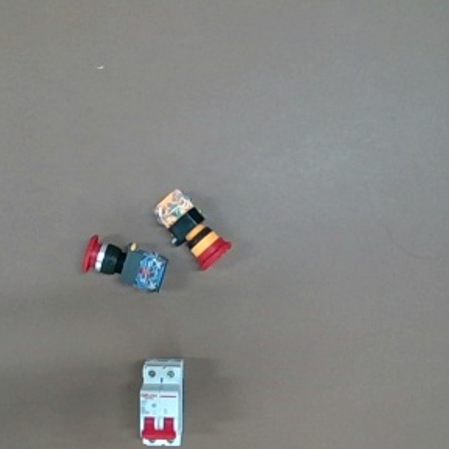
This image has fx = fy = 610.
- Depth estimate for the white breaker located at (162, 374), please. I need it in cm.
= 56.4
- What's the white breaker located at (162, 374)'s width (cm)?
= 3.7
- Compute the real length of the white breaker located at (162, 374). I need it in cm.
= 7.8
